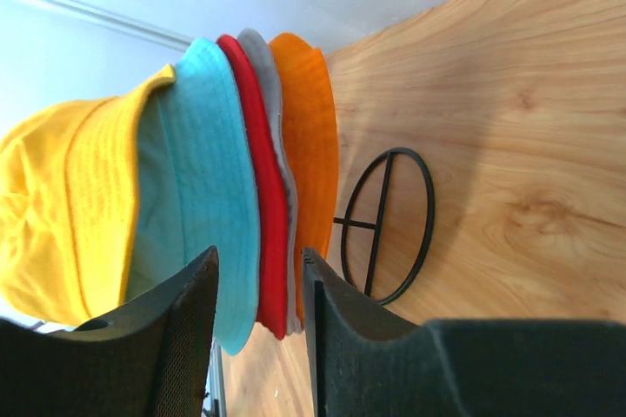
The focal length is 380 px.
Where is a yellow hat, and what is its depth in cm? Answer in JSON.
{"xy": [66, 182], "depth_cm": 21.1}
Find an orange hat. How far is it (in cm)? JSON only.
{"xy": [309, 113], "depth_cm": 22.2}
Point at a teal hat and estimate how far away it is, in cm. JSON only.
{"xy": [199, 208], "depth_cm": 21.9}
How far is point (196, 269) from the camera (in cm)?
11.4
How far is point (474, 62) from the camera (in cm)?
26.7
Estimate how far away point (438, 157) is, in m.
0.284
